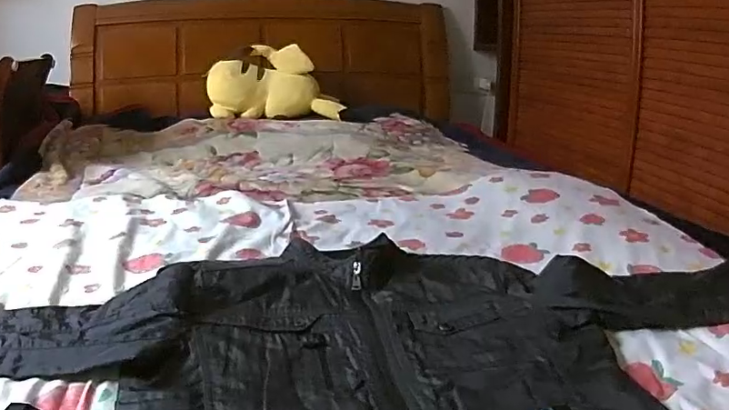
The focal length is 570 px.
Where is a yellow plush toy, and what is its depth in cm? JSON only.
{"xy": [260, 83], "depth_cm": 184.7}
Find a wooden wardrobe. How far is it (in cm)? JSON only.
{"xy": [704, 25], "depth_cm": 88.2}
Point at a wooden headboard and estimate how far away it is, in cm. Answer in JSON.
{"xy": [149, 55], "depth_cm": 197.7}
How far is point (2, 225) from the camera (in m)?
0.96
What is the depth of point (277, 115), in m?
1.85
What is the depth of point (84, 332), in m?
0.54
